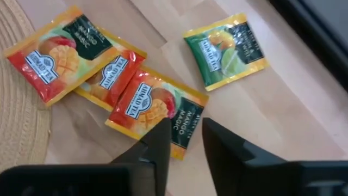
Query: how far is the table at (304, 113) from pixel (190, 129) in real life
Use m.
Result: It comes to 0.127 m.
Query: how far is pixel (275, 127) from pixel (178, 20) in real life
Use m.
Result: It comes to 0.149 m.
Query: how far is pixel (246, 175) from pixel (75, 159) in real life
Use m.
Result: It comes to 0.145 m.
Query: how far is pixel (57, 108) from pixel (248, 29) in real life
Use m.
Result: It comes to 0.203 m.
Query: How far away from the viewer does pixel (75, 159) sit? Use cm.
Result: Looks like 15.1 cm.
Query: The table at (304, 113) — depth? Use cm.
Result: Depth: 18.8 cm.
